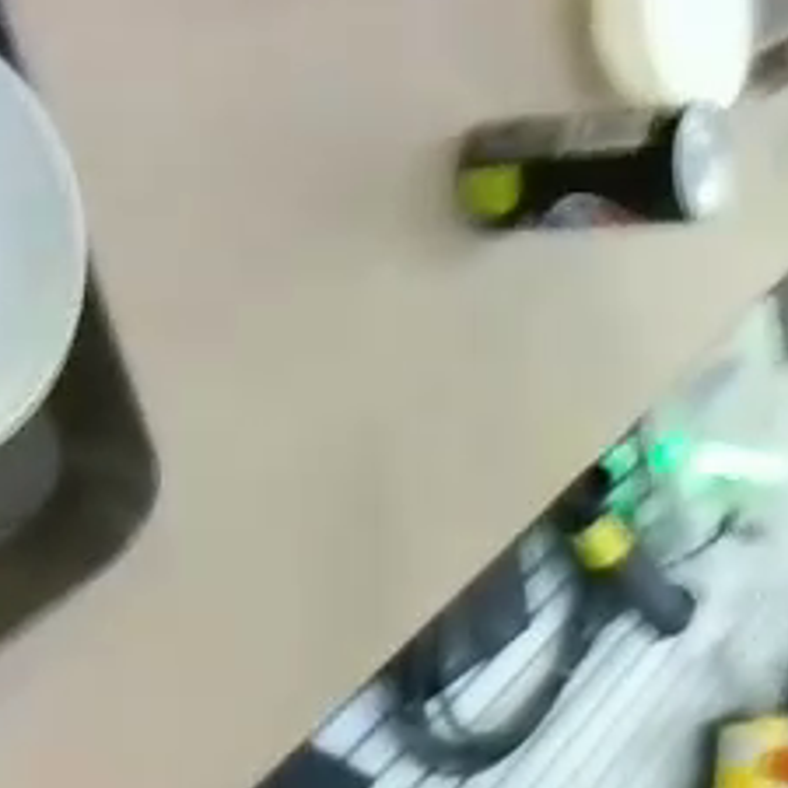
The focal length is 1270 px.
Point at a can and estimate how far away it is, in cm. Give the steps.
Position in the image: (611, 166)
Edges: (456, 176), (725, 162)
Size in the image = sqrt((725 - 456)^2 + (176 - 162)^2) = 269 px
Physical size ≈ 11.3 cm
Distance = focal length * physical size / size in the image = 1270 * 11.3 / 269 = 53.3 cm
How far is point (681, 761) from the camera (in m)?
1.063
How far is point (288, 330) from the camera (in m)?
0.466
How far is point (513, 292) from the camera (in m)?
0.571
